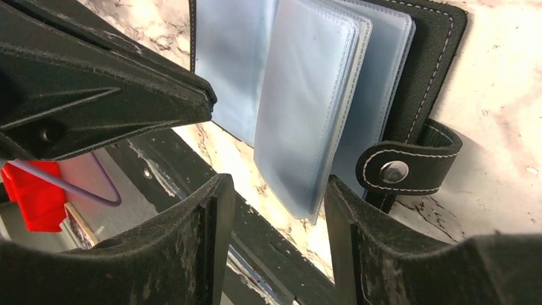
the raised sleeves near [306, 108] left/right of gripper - Right.
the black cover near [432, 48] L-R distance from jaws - Right 2 inches.
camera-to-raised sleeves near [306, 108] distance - 5 inches.
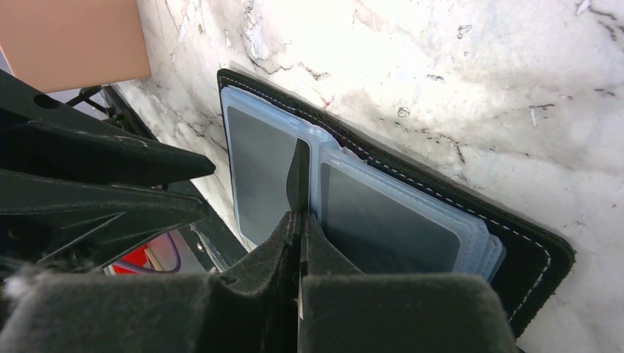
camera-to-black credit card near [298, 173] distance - 5 inches.
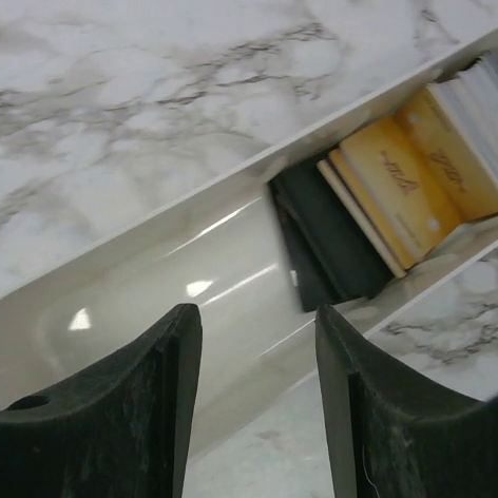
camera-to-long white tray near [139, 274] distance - 11 inches.
